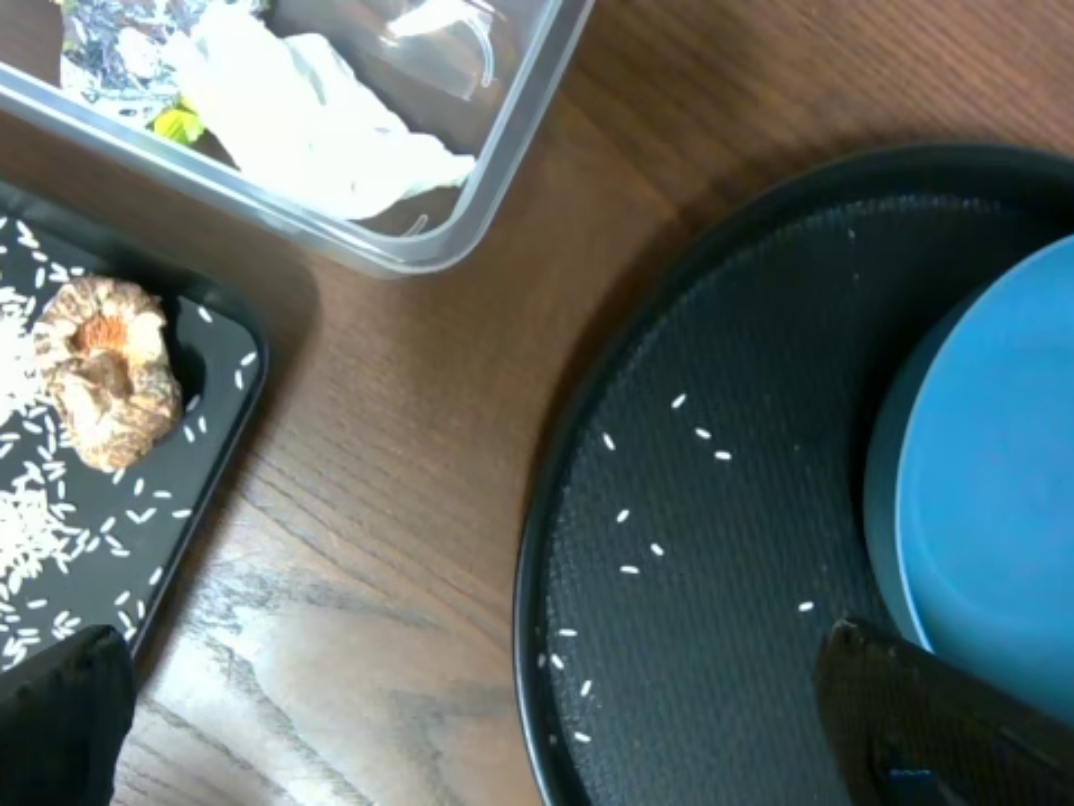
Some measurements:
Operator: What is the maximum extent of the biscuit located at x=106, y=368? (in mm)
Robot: It's about 65 millimeters long.
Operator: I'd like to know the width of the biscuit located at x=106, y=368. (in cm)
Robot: roughly 4.1 centimeters
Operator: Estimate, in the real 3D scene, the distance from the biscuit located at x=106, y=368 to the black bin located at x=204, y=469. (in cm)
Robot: I'd say 4.8 centimeters.
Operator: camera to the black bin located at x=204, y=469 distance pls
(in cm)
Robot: That's 26.2 centimeters.
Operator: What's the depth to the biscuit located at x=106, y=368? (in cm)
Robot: 24.0 centimeters from the camera.
